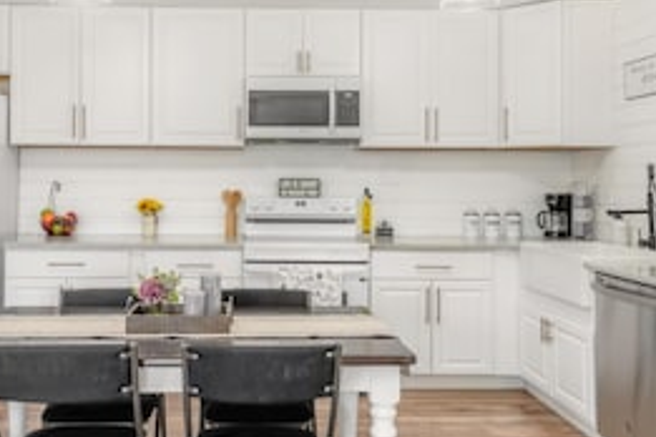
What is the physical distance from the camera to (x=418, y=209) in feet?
18.0

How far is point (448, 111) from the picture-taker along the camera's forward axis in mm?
5107

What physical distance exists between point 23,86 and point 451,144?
2691 millimetres

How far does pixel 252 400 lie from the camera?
7.47 feet

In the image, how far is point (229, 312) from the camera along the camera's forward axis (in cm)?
286

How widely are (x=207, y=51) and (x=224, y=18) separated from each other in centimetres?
23

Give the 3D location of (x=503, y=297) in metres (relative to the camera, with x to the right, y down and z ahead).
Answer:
(1.02, 0.46, 4.92)

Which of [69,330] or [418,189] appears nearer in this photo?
[69,330]

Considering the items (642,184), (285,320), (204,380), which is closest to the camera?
(204,380)

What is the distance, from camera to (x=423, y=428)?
422cm

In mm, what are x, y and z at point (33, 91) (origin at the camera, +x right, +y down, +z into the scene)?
(-1840, -792, 4869)

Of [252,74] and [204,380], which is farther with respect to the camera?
[252,74]

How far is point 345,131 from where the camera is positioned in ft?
16.2

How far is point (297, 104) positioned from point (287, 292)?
6.41 ft

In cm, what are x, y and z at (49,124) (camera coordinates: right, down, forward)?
(-175, -59, 490)

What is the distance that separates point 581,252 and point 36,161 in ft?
11.2

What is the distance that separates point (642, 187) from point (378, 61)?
5.54 ft

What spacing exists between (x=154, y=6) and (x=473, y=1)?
231 centimetres

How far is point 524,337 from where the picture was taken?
4.88m

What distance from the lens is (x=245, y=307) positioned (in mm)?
3165

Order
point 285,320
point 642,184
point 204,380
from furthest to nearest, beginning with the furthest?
1. point 642,184
2. point 285,320
3. point 204,380

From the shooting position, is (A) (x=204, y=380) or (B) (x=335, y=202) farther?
(B) (x=335, y=202)

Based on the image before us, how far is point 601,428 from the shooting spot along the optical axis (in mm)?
3903
